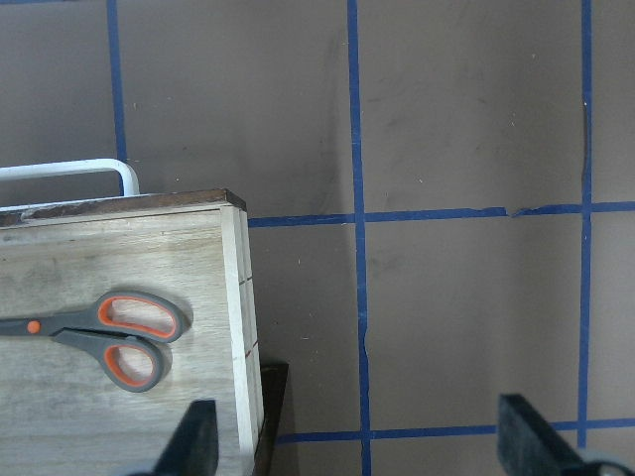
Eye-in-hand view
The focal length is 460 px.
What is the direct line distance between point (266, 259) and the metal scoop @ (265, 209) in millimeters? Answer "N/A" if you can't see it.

N/A

What distance separates the handles @ (143, 346) from the camera in millimeters? Answer "N/A" if you can't see it.

361

Estimate depth: point (287, 361). In millimeters, please.

497

